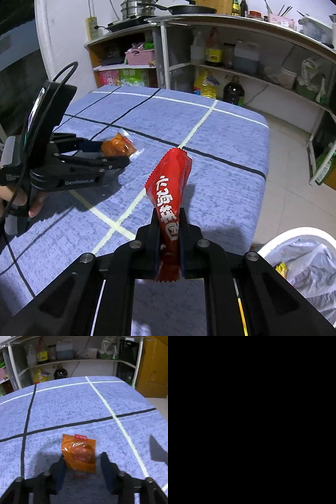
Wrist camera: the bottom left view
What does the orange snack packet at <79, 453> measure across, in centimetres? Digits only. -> 4.2
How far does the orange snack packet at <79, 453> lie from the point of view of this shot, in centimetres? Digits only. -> 11.7
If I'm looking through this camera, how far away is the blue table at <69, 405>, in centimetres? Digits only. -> 19.4
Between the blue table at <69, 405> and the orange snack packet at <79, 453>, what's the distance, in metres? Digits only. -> 0.113
